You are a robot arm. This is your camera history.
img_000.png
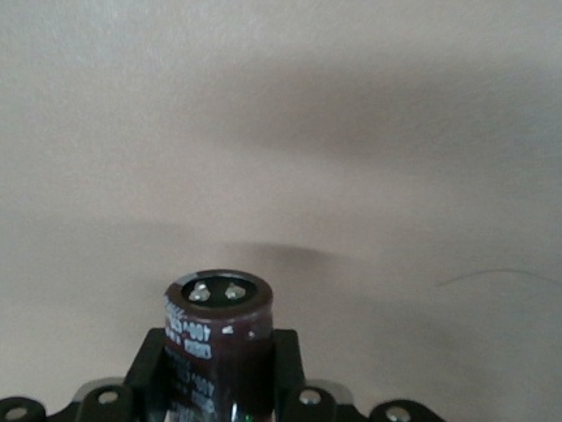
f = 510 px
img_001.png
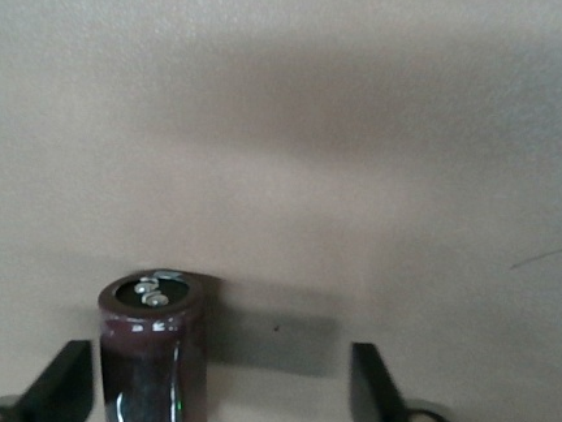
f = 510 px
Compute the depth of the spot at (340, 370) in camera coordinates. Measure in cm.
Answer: 16.7 centimetres
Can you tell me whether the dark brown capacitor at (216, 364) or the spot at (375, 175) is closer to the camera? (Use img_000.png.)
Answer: The dark brown capacitor at (216, 364)
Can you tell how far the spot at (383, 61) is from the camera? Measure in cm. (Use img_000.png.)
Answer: 17.2 centimetres
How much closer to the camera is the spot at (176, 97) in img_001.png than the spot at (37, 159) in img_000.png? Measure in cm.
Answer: 4.6 centimetres
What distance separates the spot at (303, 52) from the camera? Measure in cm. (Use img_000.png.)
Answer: 17.3 centimetres
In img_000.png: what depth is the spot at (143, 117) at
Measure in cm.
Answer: 18.3 centimetres
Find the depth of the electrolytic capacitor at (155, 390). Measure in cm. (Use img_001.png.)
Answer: 13.8 centimetres
